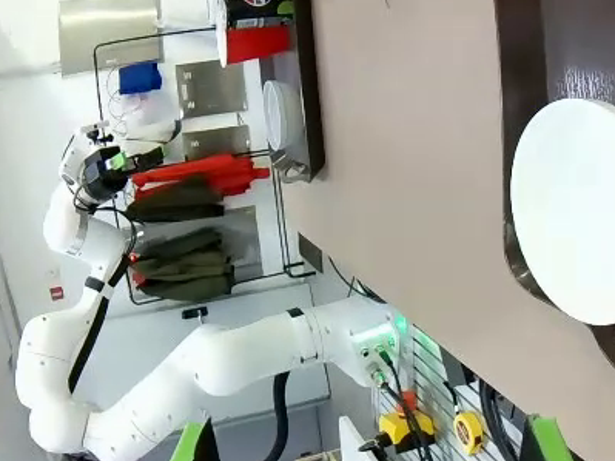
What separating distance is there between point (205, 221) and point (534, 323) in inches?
163.20

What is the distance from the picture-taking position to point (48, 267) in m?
4.02

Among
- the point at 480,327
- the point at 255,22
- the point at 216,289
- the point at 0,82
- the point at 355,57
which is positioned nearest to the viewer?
the point at 480,327

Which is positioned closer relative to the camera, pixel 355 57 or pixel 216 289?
pixel 355 57

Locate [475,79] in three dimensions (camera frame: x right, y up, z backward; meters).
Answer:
(0.130, 0.121, -0.418)

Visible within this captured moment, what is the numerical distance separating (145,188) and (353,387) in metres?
2.30

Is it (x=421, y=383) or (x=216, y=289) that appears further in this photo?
(x=216, y=289)

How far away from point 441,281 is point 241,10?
55.0cm

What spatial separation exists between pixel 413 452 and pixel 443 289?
1.867 feet

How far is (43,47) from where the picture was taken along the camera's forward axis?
138.78 inches

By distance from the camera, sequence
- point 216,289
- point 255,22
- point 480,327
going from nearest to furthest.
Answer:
1. point 480,327
2. point 255,22
3. point 216,289

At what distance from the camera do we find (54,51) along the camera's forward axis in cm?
355.4

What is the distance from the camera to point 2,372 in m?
3.52

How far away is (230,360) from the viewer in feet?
3.19

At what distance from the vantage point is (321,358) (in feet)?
3.40

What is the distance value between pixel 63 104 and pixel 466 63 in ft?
12.62

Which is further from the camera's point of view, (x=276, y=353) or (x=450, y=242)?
(x=276, y=353)

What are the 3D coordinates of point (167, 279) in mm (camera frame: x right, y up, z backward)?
(-1096, -371, -4261)

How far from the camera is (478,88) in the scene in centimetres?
41.7

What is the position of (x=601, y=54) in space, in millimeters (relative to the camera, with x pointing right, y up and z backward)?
(165, 104, -279)

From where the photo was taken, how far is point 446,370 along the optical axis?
2.908 ft

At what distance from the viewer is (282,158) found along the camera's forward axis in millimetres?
1023

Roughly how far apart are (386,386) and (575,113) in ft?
2.73
